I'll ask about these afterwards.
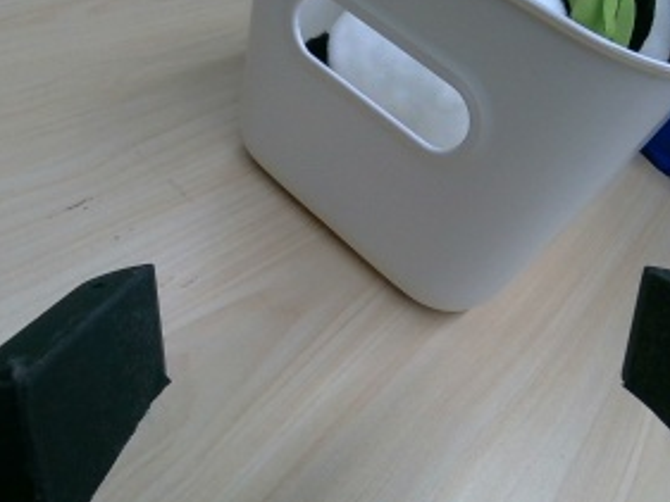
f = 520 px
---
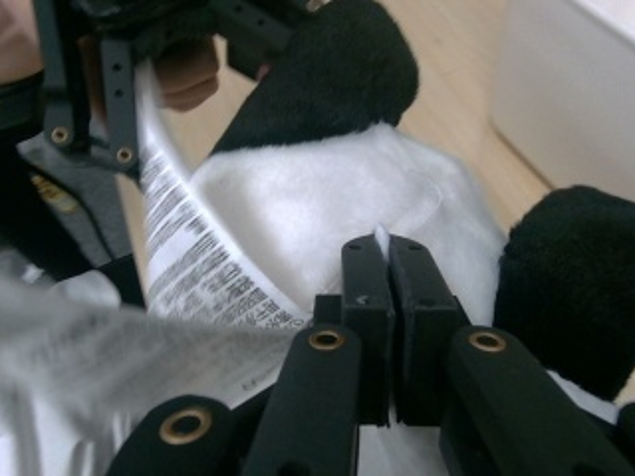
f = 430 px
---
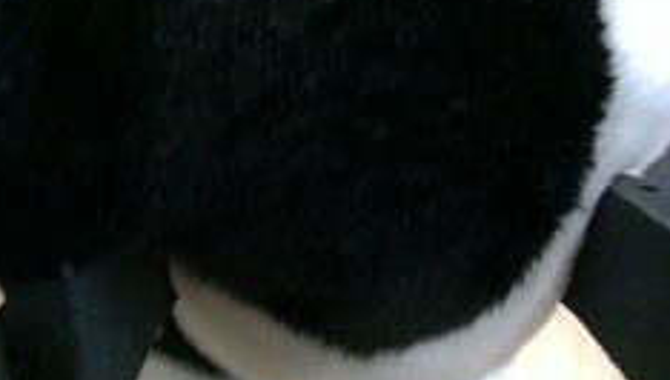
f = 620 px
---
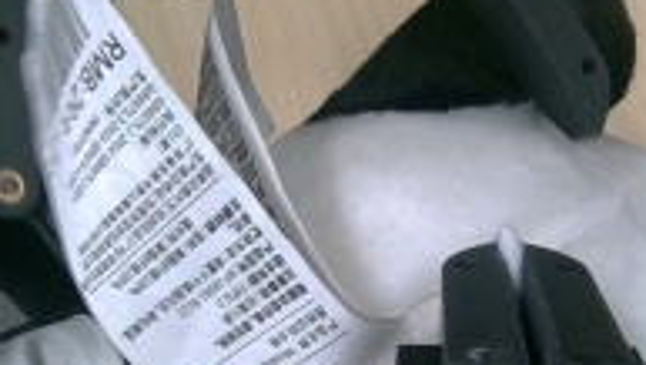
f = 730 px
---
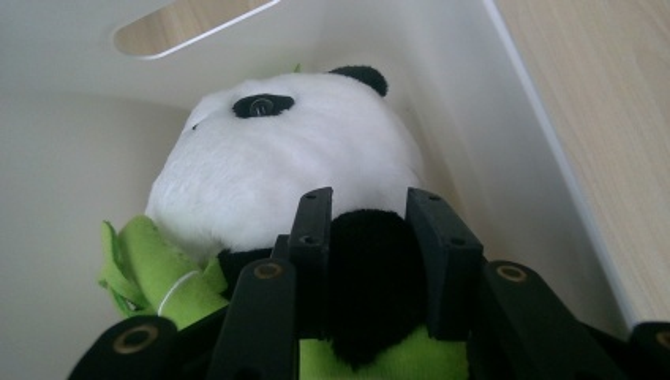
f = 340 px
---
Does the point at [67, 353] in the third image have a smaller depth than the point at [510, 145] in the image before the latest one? Yes.
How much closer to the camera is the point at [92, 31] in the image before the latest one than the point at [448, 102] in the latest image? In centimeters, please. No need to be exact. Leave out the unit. 10
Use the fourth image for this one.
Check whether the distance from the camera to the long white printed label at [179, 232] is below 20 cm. Yes.
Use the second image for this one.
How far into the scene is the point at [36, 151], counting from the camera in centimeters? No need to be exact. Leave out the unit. 144
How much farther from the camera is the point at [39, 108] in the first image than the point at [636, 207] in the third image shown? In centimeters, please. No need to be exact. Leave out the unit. 19
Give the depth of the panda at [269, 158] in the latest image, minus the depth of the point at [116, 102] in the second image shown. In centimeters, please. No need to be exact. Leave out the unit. -5
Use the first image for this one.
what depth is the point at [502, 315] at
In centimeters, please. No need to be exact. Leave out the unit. 27
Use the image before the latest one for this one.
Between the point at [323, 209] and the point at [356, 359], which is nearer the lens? point at [356, 359]
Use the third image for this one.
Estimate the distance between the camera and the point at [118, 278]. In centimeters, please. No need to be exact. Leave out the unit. 8
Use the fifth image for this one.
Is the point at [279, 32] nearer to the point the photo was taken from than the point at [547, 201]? No.
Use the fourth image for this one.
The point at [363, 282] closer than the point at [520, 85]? Yes.
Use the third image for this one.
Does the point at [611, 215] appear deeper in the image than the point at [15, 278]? Yes.
